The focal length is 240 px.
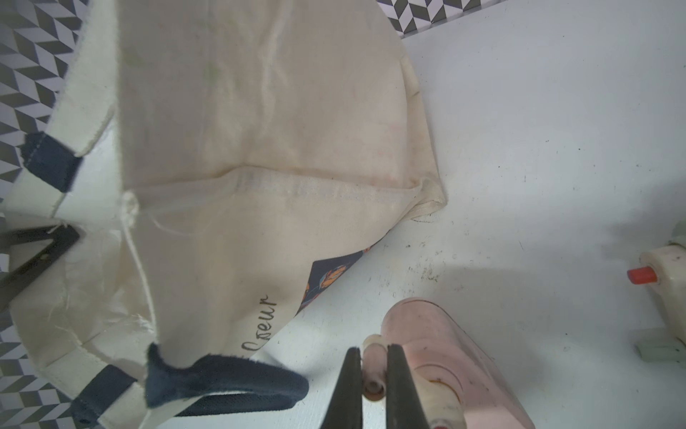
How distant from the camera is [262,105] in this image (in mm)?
100

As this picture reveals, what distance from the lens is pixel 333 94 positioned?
5.39 inches

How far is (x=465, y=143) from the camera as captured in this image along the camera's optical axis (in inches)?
10.33

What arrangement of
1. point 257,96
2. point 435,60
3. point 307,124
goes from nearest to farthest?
1. point 257,96
2. point 307,124
3. point 435,60

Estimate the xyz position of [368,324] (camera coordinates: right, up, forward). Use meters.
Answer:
(0.022, -0.099, 0.239)

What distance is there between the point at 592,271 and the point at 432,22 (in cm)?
35.7

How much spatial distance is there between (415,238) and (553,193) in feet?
0.40

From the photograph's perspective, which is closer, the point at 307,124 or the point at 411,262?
the point at 307,124

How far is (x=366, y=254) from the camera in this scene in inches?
10.52

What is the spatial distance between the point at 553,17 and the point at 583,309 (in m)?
0.30

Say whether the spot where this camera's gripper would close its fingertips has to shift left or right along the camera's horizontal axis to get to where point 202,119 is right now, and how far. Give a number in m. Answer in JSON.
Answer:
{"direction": "left", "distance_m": 0.049}

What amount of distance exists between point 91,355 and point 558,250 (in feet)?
1.31

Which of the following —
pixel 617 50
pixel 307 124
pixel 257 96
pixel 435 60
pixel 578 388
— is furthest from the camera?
pixel 435 60

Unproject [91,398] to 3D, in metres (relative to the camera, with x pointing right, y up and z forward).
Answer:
(-0.198, -0.131, 0.186)

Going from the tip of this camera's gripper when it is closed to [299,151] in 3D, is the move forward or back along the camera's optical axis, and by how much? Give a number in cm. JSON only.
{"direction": "forward", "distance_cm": 3.0}

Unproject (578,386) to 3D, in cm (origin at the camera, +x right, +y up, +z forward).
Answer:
(15.3, -10.4, 15.7)

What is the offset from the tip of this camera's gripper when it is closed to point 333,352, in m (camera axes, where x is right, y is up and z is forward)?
(-0.014, -0.078, 0.150)

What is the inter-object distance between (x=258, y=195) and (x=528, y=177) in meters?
0.24

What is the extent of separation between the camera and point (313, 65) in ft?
0.39

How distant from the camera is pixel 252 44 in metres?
0.09

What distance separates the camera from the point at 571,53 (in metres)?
0.24

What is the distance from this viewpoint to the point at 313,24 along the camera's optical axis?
0.11 m

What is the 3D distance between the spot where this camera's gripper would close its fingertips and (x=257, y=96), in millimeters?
103

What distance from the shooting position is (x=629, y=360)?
151 millimetres

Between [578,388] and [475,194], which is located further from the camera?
[475,194]

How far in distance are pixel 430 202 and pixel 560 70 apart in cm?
18.1
